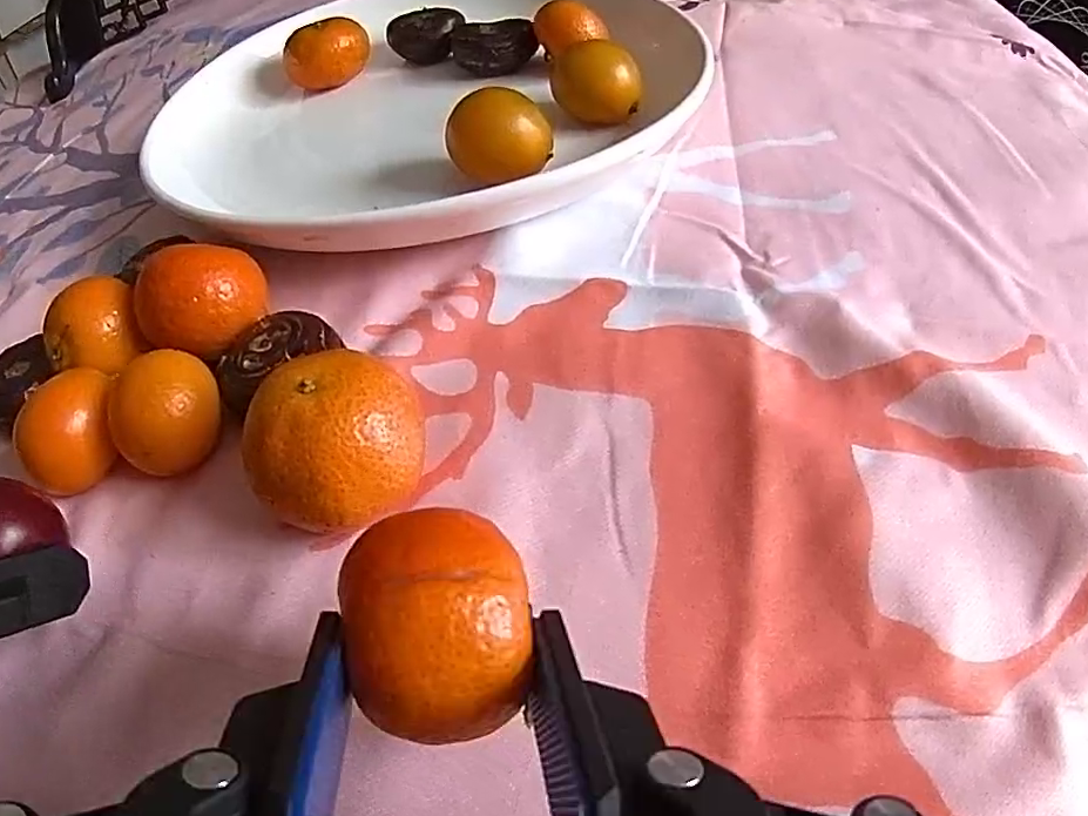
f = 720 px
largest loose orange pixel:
(x=333, y=440)
